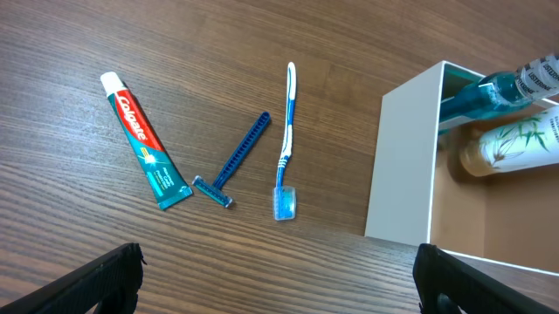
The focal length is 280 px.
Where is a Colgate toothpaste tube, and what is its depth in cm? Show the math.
Position in the image: (171, 188)
Endpoints: (112, 71), (177, 202)
Span in pixels = sqrt((177 - 112)**2 + (202 - 71)**2) = 146 px
True span ~ 14.6 cm
Distance = focal length * true span / span in pixels = 280 * 14.6 / 146 = 28.0 cm
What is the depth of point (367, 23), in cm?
39.2
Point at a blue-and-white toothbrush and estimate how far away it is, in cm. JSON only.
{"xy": [284, 192], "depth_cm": 31.5}
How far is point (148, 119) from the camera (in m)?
0.297
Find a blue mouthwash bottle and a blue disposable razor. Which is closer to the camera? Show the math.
Blue mouthwash bottle: at (505, 92), depth ~ 24.4 cm
Blue disposable razor: at (212, 190), depth ~ 29.4 cm
Depths: 24.4 < 29.4
Closer: blue mouthwash bottle
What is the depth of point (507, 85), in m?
0.243
